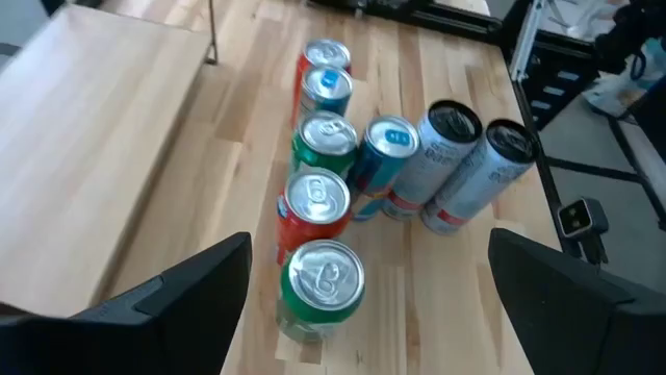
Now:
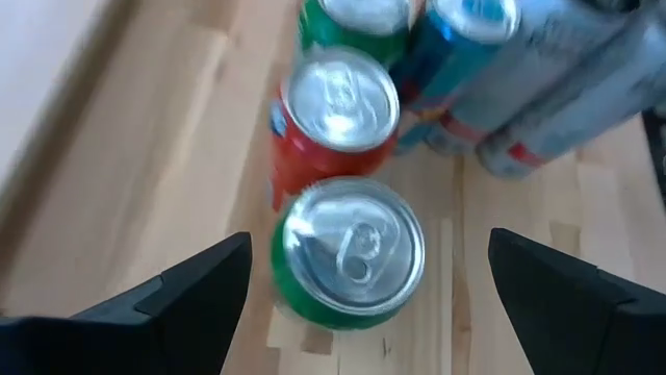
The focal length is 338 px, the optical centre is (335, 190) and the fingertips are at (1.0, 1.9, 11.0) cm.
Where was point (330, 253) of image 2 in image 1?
[312, 279]
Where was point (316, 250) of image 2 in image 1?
[305, 277]
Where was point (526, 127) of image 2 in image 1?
[443, 200]
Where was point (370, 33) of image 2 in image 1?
[334, 154]
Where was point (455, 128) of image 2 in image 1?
[399, 202]
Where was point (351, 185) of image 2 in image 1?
[323, 243]
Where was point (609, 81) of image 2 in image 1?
[478, 173]
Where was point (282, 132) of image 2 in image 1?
[284, 215]
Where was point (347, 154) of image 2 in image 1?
[322, 225]
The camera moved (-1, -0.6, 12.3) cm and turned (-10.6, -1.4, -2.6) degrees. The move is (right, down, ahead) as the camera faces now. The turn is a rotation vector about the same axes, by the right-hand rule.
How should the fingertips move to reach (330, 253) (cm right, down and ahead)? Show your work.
In image 1: (312, 279)
Lens distortion: small
Corrected for the turn = (312, 279) rotated by (10.6, 1.4, 2.6) degrees = (318, 214)
Shift in y = 214 - 253 = -39 px
Pixels from centre = 214 - 190 = 24 px
Depth = (focal length · move down - pixels from centre · move ahead) / shift = (338 · (-0.6) - 24 · 12.3) / (-39) = (-202.8 - 295.2) / (-39) = -498 / (-39) = 12.8 cm
Right of the camera = (x - centre x) · depth / focal length = (330 - 335) · 12.8 / 338 = -0.2 cm
Down from the camera = (y - centre y) · depth / focal length = (253 - 190) · 12.8 / 338 = 2.4 cm
From the fingertips = (right, down, depth) - fingertips = (-0.2, 2.4, 12.8) - (1.0, 1.9, 11.0) = (-1.2, 0.5, 1.8) cm
Between the fingers? no
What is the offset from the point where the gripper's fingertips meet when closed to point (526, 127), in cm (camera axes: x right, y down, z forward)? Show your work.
In image 1: (443, 200)
Lens distortion: small
Corrected for the turn = (443, 200) rotated by (10.6, 1.4, 2.6) degrees = (454, 142)
Shift in x = 454 - 526 = -72 px
Pixels from centre = 454 - 335 = 119 px
Depth = (focal length · move right - pixels from centre · move ahead) / shift = (338 · (-1) - 119 · 12.3) / (-72) = (-338 - 1463.7) / (-72) = -1801.7 / (-72) = 25.0 cm
Right of the camera ≈ 14.3 cm
Down from the camera ≈ -4.7 cm
From the fingertips = (right, down, depth) - fingertips = (14.3, -4.7, 25.0) - (1.0, 1.9, 11.0) = (13.3, -6.6, 14.0) cm
Between the fingers? no
